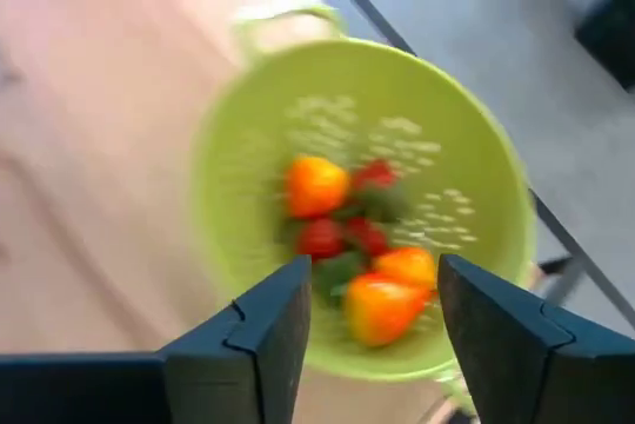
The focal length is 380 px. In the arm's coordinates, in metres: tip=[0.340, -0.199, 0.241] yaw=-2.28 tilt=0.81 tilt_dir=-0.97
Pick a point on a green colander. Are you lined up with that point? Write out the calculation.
Green colander: pixel (361, 200)
Going straight down, the gripper lands at: (327, 314)
Gap right in the picture ≈ 0.017 m
Gap up in the picture ≈ 0.059 m
Picture right, in the arm's axes = (cos(yaw), sin(yaw)) = (cos(-2.28), sin(-2.28)) = (-0.651, -0.759)
Picture up, in the arm's axes = (-sin(yaw), cos(yaw)) = (0.759, -0.651)
Move = gap right × picture right + gap up × picture up = 0.017 × (-0.651, -0.759) + 0.059 × (0.759, -0.651) = (0.034, -0.051) m
New position = tip + move = (0.340, -0.199) + (0.034, -0.051) = (0.374, -0.250) m
Distance to move = √(0.034² + (-0.051)²) = 0.061 m
Lined up (within 0.02 m)? 0.061 ≥ 0.02, so no
